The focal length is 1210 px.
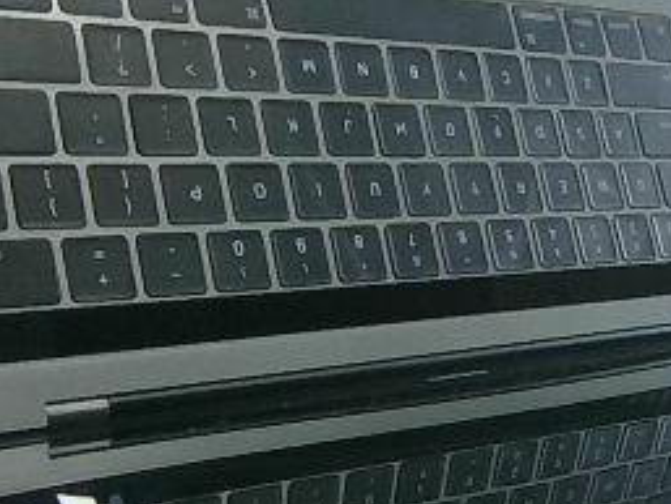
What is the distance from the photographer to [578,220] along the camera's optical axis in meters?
0.394

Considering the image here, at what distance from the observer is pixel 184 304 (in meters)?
0.311

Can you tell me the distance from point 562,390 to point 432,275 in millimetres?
51

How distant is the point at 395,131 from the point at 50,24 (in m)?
0.104

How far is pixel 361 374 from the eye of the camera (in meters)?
0.333

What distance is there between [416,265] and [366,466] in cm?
10.7

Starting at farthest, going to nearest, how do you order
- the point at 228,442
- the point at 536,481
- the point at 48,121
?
the point at 48,121
the point at 228,442
the point at 536,481

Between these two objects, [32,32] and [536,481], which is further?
[32,32]

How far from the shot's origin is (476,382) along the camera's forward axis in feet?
1.161

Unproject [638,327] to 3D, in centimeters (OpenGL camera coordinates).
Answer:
(10.1, -2.5, -39.6)

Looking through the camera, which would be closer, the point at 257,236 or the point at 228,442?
the point at 228,442

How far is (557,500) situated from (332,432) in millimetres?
79

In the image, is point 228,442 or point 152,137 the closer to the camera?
point 228,442

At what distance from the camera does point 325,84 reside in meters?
0.355

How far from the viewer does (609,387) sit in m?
0.345

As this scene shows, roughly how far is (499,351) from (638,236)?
8.0cm

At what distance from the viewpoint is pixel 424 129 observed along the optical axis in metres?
0.371

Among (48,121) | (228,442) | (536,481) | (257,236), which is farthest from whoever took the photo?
(257,236)

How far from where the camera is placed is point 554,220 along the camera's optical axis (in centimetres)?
38.9

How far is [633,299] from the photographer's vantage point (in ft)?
1.307

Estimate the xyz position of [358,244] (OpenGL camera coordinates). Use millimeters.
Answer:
(7, 2, -345)

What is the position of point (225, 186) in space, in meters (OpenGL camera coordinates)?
(-0.029, 0.017, -0.328)

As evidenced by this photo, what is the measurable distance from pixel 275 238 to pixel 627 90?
0.537 ft
